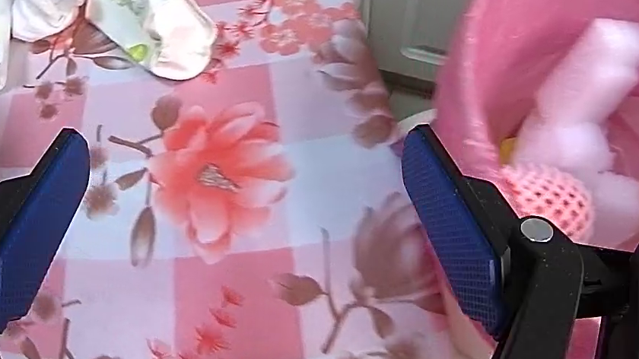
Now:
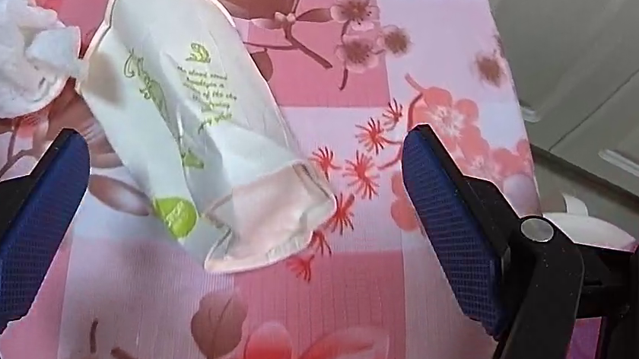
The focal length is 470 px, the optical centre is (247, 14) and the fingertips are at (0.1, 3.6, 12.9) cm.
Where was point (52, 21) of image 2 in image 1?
out of view
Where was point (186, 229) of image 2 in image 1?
[144, 56]
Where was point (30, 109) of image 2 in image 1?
[58, 30]
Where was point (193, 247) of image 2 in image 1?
[147, 64]
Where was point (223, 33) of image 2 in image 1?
out of view
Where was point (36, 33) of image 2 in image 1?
out of view
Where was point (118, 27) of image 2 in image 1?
out of view
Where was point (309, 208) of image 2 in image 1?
[202, 34]
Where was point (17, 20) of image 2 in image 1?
out of view
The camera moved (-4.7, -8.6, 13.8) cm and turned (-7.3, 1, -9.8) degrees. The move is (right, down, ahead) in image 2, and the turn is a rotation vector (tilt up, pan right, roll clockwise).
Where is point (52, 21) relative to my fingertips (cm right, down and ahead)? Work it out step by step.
In image 1: out of view, so can't triangulate
Estimated depth: about 15.6 cm
Right of the camera: about -6.9 cm
Down from the camera: about 0.3 cm
Offset = (right, down, depth) - fingertips = (-6.9, 0.3, 15.6) - (0.1, 3.6, 12.9) = (-7.0, -3.3, 2.7) cm
Between the fingers? no
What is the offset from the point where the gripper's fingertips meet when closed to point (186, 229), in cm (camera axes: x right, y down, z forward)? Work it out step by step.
In image 1: (144, 56)
Lens distortion: significant, but it mostly cancels in the depth
Corrected for the turn = (144, 56) rotated by (7.3, -1, 9.8) degrees = (135, -23)
Shift in y = -23 - 229 = -252 px
Pixels from centre = -23 - 14 = -37 px
Depth = (focal length * move down - pixels from centre * move ahead) / shift = (470 * (-8.6) - (-37) * 13.8) / (-252) = (-4042 - (-510.6)) / (-252) = -3531.4 / (-252) = 14.0 cm
Right of the camera: about -2.0 cm
Down from the camera: about 7.0 cm
Offset = (right, down, depth) - fingertips = (-2.0, 7.0, 14.0) - (0.1, 3.6, 12.9) = (-2.1, 3.4, 1.1) cm
Between the fingers? no
